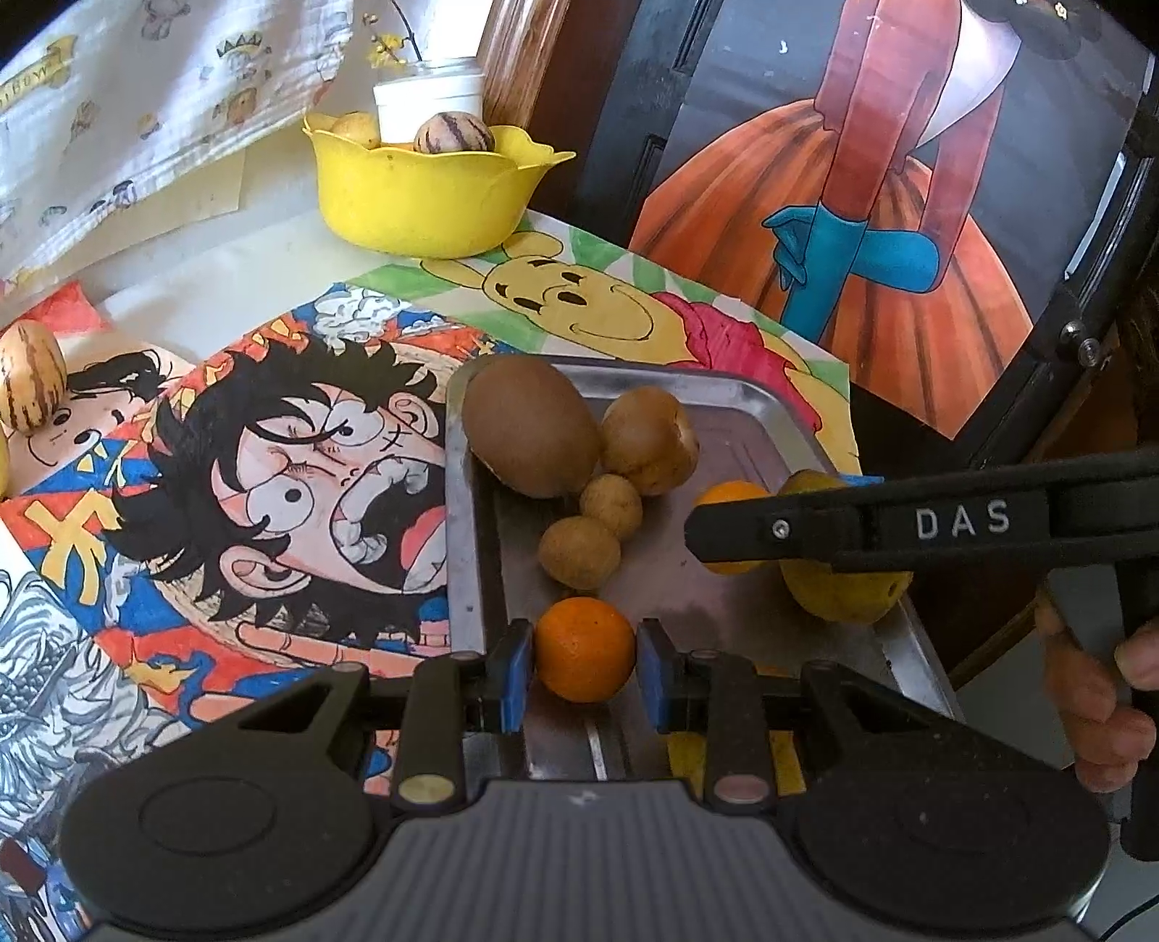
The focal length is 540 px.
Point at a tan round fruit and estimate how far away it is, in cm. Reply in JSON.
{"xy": [649, 439], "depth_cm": 21.9}
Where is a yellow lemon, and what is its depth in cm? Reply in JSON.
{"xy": [844, 591], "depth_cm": 18.3}
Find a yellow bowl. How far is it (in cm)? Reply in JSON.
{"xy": [428, 193], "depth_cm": 30.2}
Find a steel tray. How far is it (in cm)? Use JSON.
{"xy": [732, 406], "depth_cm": 31.6}
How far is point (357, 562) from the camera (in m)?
0.183
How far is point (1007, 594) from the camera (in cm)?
61.2
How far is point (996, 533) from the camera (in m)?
0.077
